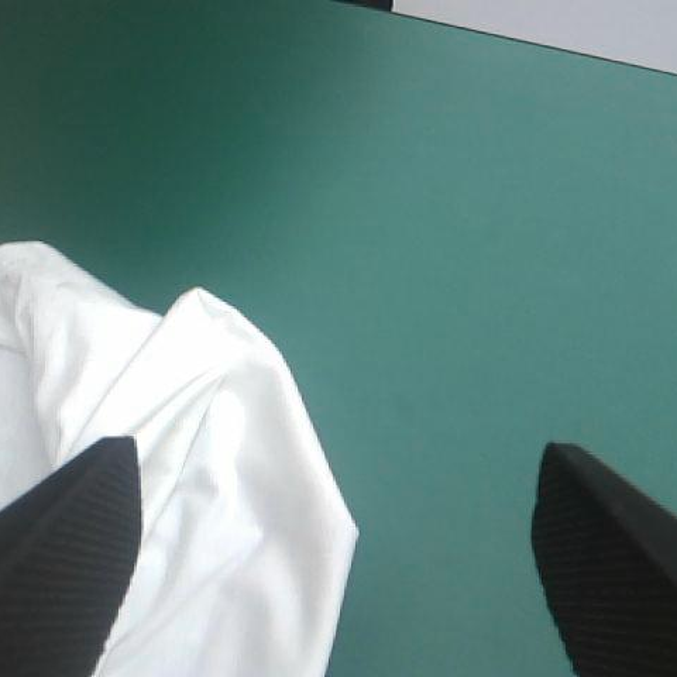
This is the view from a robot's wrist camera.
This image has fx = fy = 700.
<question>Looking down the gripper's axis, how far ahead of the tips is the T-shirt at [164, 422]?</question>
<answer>22.6 cm</answer>
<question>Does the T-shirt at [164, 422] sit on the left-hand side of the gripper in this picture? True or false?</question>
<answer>true</answer>
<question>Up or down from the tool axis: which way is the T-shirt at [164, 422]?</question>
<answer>down</answer>
